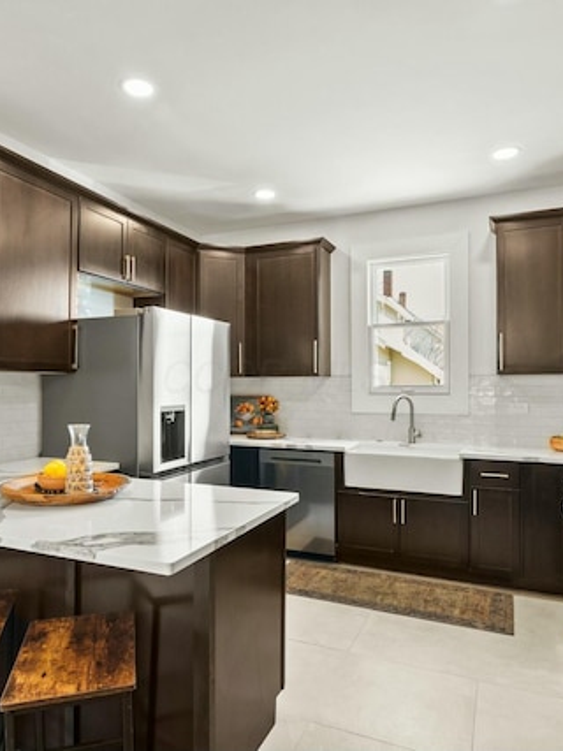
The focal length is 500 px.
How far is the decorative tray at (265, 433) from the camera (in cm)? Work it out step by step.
Endpoints: (246, 433), (283, 433)
Physical size: about 31.6 cm
Size in pixels = 283 - 246 = 37 px
Distance from the camera = focal length * physical size / size in pixels = 500 * 31.6 / 37 = 427.0 cm
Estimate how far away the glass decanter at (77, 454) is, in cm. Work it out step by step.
Endpoints: (79, 423), (79, 494)
Physical size: about 27.1 cm
Size in pixels = 494 - 423 = 71 px
Distance from the camera = focal length * physical size / size in pixels = 500 * 27.1 / 71 = 190.8 cm
